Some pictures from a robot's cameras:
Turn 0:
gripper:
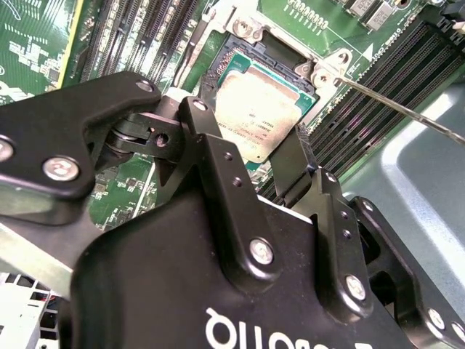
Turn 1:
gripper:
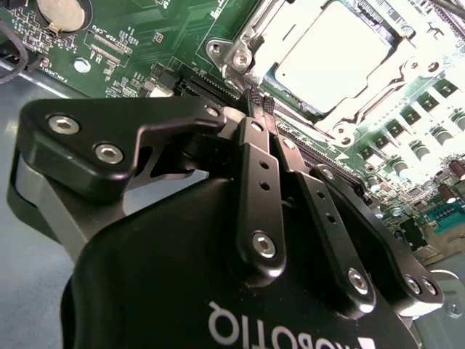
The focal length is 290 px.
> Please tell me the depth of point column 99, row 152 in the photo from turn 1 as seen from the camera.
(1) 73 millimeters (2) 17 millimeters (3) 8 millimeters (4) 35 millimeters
1
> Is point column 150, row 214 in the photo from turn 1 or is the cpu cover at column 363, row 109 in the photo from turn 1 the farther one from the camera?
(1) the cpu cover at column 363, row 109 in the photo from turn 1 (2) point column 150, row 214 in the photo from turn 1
1
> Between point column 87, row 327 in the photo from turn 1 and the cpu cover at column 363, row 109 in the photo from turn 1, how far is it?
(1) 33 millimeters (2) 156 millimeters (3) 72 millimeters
2
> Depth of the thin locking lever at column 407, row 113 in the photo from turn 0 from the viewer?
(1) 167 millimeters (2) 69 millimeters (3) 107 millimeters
3
